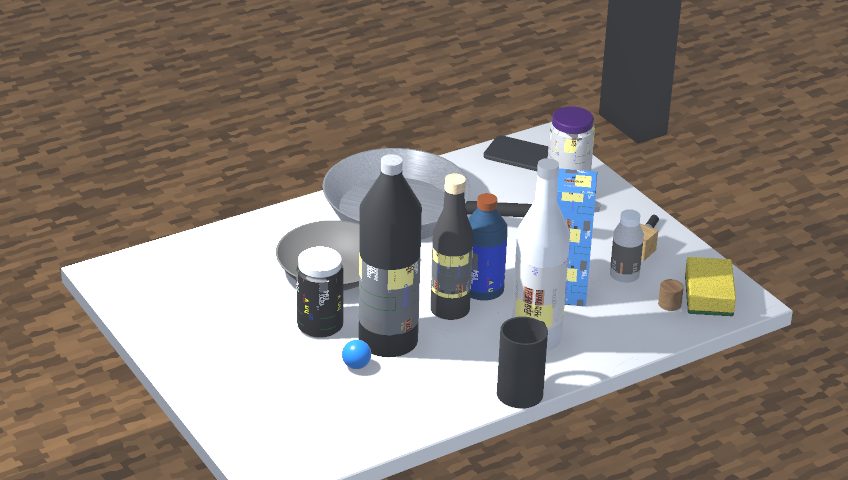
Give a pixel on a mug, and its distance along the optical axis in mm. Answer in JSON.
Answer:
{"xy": [522, 362], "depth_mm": 2743}

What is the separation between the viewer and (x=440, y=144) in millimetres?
4595

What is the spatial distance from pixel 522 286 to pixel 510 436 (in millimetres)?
915

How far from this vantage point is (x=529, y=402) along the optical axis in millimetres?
2785

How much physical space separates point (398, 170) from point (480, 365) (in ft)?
1.081

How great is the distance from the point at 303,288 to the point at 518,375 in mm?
349

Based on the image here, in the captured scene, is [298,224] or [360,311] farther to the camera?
[298,224]

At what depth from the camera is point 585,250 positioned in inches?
115.80

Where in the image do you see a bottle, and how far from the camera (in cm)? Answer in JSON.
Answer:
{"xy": [389, 263], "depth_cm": 278.8}

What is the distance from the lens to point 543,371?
277.5 cm

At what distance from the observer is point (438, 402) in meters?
2.795

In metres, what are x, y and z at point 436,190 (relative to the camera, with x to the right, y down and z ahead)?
(0.021, -0.082, 3.255)

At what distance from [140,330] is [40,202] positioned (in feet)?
4.935

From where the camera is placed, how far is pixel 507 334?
2.784m

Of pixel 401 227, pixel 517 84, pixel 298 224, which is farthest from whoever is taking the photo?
pixel 517 84

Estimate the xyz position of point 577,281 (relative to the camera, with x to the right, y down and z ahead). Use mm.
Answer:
(232, 63, 2974)

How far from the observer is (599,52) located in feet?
16.375

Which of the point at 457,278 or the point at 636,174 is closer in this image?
the point at 457,278

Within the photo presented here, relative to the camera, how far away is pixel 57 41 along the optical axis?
16.299 ft
